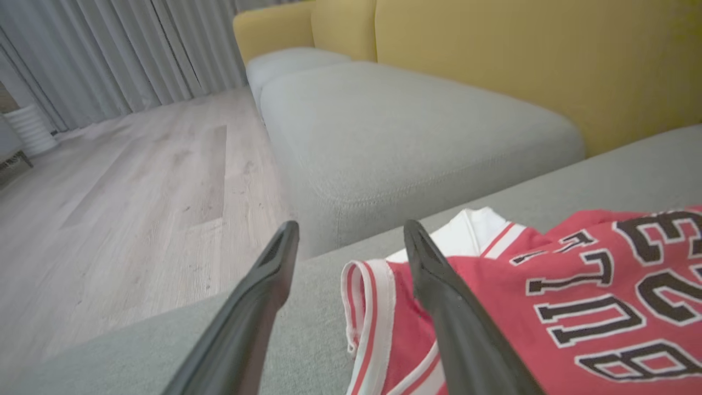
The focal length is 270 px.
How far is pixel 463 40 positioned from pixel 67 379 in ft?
3.430

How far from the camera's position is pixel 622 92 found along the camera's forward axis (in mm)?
478

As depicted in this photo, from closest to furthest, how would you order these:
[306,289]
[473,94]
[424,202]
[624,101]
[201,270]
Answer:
[306,289]
[424,202]
[624,101]
[473,94]
[201,270]

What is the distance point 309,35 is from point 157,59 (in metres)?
1.681

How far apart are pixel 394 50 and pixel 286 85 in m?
0.528

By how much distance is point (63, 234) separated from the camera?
1.071 metres

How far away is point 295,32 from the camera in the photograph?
2190 millimetres

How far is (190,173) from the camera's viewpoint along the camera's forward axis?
1371 millimetres

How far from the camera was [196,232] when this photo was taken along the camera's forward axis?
3.165 ft

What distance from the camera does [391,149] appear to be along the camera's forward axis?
1.545 feet

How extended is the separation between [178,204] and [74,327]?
557 millimetres

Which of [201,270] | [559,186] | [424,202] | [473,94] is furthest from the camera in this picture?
[201,270]

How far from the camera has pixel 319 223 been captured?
447 mm

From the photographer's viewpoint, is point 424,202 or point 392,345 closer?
point 392,345

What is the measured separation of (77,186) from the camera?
1.450 metres

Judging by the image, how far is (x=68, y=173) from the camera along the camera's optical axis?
163.3 cm

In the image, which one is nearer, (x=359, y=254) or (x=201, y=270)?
(x=359, y=254)

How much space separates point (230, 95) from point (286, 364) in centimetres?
310.3

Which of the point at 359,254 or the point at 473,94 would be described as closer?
the point at 359,254

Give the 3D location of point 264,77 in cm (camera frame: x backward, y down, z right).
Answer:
(-140.7, -70.4, -46.3)

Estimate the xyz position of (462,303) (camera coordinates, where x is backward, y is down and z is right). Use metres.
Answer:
(-0.070, 0.025, 0.029)

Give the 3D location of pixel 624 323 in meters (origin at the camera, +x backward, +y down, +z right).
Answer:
(-0.160, 0.072, 0.173)

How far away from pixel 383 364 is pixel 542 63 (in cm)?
74.1
